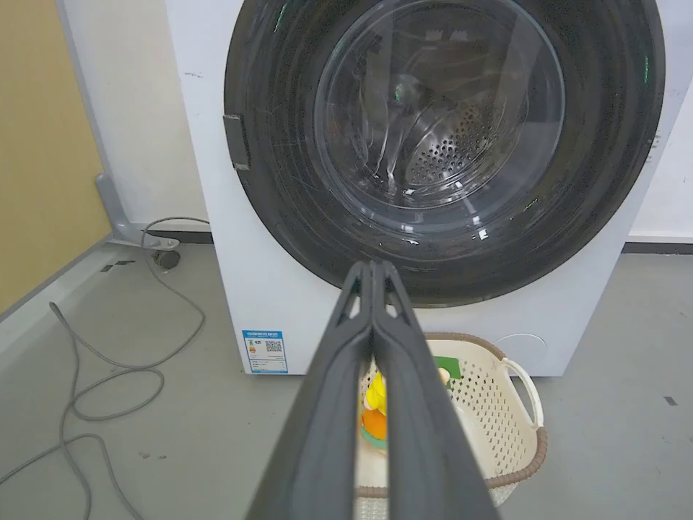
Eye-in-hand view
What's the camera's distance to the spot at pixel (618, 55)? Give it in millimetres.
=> around 334 mm
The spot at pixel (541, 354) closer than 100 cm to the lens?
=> yes
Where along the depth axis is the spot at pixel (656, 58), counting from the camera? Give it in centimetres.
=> around 31.9 cm
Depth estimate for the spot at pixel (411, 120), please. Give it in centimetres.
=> around 46.4 cm
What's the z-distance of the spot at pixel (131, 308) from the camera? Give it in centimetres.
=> around 93.4 cm
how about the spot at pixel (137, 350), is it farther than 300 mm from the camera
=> yes
